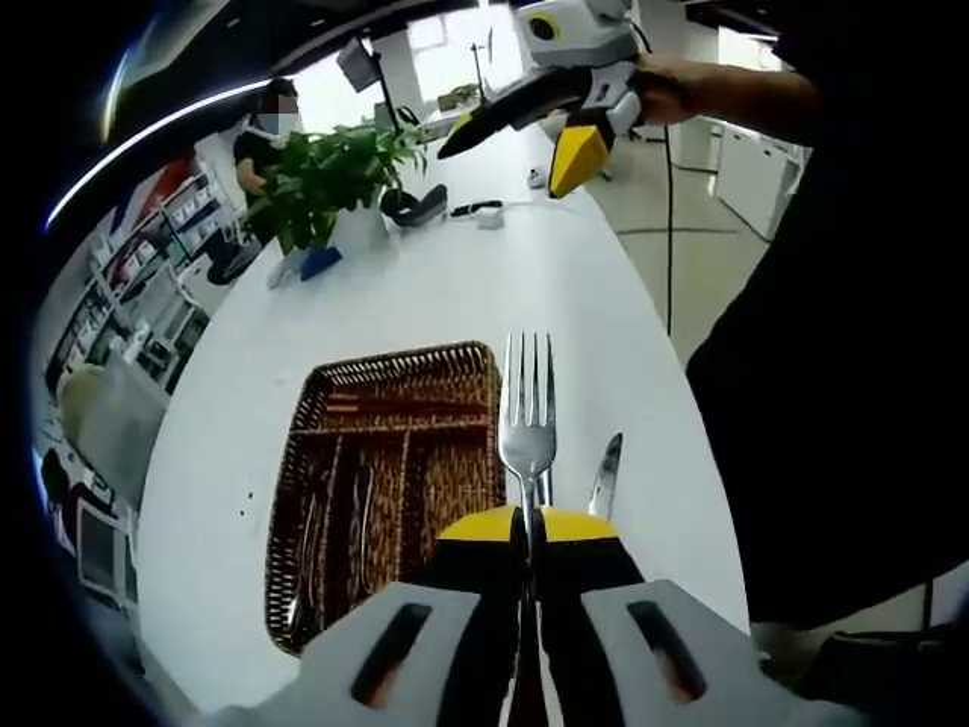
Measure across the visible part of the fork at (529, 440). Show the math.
Physical size ≈ 2.5 cm
Endpoints: (498, 440), (554, 440)
Apparent size = 554 - 498 = 56 px
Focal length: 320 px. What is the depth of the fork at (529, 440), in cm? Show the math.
Depth = focal length · physical size / apparent size = 320 · 2.5 / 56 = 14.3 cm
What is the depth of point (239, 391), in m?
0.44
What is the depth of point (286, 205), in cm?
44.3
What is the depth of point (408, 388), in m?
0.38
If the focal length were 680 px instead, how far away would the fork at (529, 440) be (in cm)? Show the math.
Depth = focal length · physical size / apparent size = 680 · 2.5 / 56 = 30.4 cm
